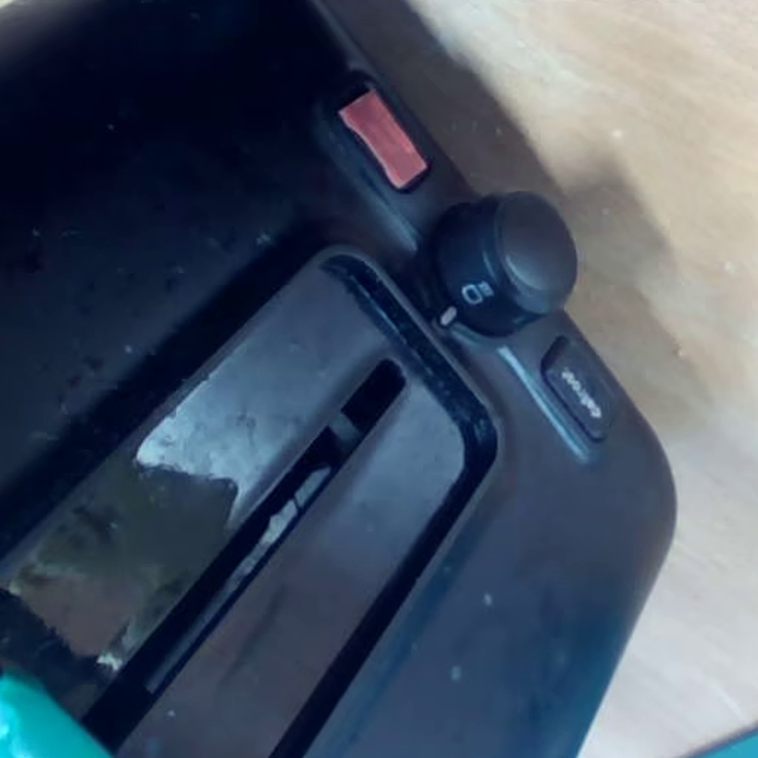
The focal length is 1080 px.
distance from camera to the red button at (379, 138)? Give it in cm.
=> 28.1 centimetres
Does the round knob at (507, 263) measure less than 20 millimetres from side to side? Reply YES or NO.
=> NO
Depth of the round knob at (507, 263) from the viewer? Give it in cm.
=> 27.3 centimetres
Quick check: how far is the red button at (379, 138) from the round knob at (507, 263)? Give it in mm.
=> 47 millimetres
